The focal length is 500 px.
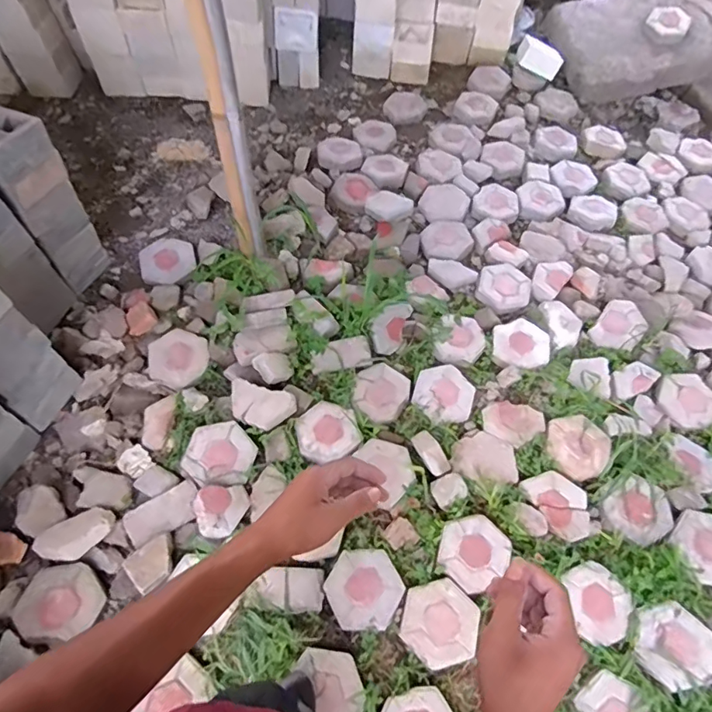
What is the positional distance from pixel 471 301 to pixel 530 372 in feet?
1.21

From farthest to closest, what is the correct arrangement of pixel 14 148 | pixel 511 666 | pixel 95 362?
pixel 95 362 > pixel 14 148 > pixel 511 666

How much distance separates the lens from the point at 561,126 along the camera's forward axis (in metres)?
2.46

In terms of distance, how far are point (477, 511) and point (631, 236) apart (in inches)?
55.02

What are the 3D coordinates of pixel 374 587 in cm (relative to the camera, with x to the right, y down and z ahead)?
(4.9, 61.8, 133.7)

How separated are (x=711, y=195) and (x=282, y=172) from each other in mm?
1956

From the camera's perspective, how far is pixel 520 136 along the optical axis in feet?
8.01

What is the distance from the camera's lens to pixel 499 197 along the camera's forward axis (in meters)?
2.20

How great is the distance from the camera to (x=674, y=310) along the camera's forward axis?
177.6 centimetres

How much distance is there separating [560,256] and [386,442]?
1.07 metres

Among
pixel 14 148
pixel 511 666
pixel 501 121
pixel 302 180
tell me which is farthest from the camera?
pixel 501 121

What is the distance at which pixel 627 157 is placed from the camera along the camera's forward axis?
2380 millimetres

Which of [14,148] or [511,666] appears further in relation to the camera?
[14,148]

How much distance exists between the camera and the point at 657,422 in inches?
64.75

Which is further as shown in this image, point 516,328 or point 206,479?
point 516,328

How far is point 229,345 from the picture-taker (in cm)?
173.5

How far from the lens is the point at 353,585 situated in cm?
136.6

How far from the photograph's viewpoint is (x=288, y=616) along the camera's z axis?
133.4cm

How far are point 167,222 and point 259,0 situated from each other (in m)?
1.16

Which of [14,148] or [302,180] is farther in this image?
[302,180]

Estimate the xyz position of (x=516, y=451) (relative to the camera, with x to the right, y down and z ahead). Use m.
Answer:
(0.516, 0.306, 1.615)

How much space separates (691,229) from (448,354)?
51.80 inches

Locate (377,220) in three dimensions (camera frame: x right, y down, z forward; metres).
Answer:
(0.091, -0.575, 2.129)
